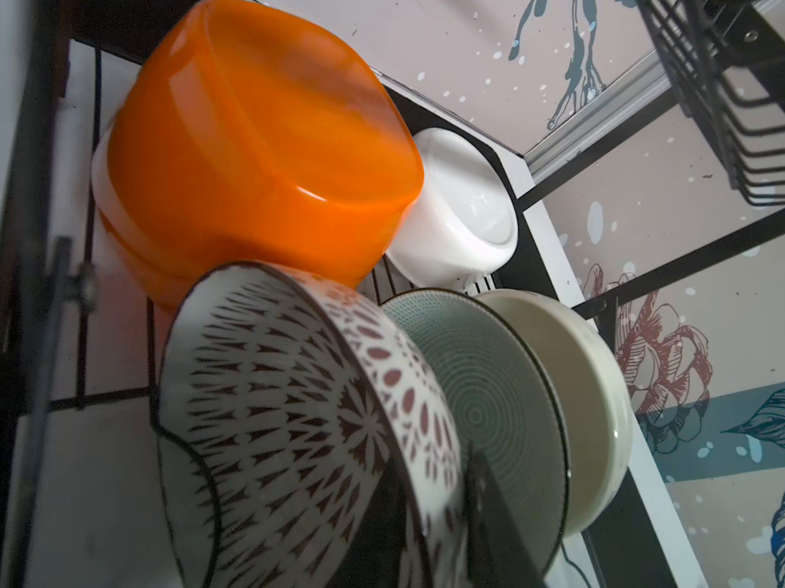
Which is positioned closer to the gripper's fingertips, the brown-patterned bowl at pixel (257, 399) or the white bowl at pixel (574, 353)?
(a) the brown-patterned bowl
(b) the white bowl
(a)
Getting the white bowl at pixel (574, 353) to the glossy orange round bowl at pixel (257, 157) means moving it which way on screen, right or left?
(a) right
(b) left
(b)
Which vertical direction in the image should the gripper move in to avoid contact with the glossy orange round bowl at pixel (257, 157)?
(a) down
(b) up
(a)
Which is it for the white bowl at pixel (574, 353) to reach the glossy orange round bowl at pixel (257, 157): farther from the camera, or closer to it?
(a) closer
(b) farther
(a)
